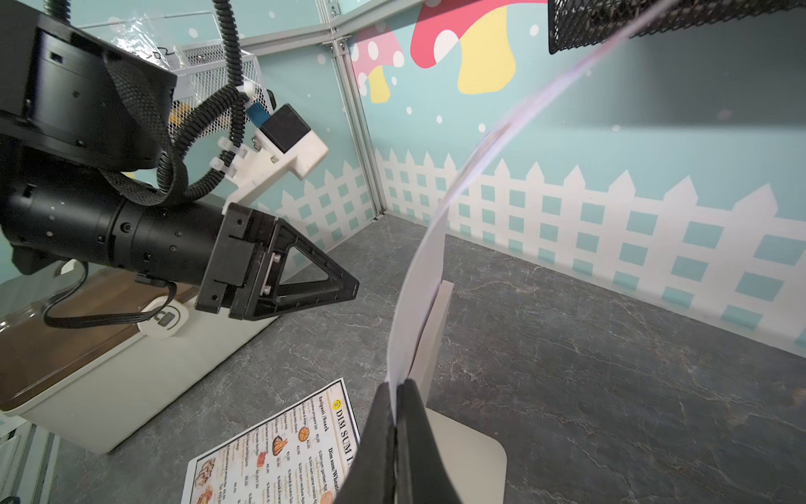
How long is a straight line from the fingertips to the menu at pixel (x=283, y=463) in inches?
Answer:
13.2
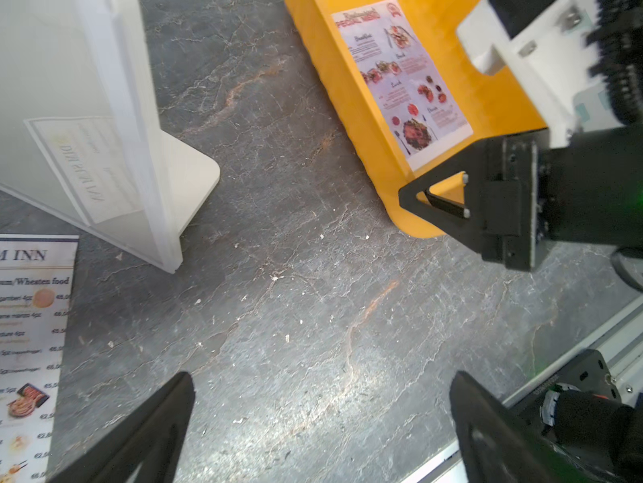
How long is a straight line from the fingertips to the white menu holder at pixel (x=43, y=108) in inches?
Answer:
6.2
